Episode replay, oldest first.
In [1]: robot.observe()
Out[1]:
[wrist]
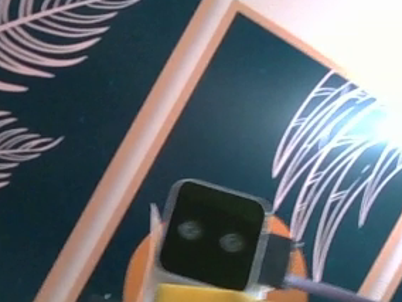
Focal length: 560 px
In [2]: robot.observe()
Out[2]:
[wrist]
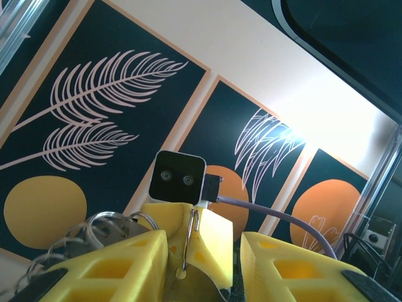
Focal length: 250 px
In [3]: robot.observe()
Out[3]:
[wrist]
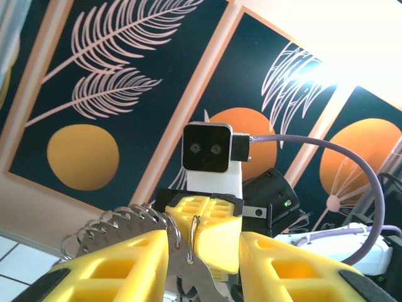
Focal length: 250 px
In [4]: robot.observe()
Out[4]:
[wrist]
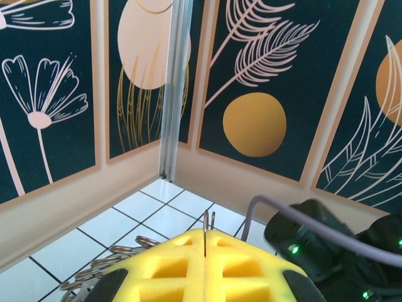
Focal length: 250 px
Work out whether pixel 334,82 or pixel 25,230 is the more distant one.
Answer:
Pixel 334,82
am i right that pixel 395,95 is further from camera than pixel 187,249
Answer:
Yes
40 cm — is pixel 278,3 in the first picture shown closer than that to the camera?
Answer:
No
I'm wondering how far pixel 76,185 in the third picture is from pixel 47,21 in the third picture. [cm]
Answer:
About 39.4 cm
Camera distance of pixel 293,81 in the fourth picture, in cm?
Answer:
About 59.4 cm
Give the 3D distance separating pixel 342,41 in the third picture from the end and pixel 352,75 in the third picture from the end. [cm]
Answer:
About 33.1 cm
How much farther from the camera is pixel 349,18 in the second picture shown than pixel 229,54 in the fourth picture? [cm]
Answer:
162.5 cm
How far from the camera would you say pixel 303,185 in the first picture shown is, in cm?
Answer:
About 69.2 cm
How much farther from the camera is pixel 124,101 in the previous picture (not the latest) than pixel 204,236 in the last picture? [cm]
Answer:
52.4 cm
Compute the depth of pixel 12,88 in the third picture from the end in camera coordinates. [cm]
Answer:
About 55.1 cm
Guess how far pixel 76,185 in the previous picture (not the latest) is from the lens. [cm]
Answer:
About 64.7 cm
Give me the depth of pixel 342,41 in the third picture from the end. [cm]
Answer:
About 228.4 cm
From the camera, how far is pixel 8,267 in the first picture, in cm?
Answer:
About 61.9 cm
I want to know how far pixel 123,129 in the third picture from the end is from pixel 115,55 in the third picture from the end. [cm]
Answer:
About 17.6 cm
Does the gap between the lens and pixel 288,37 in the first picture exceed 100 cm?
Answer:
No
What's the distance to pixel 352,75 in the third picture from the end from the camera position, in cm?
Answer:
About 233.7 cm
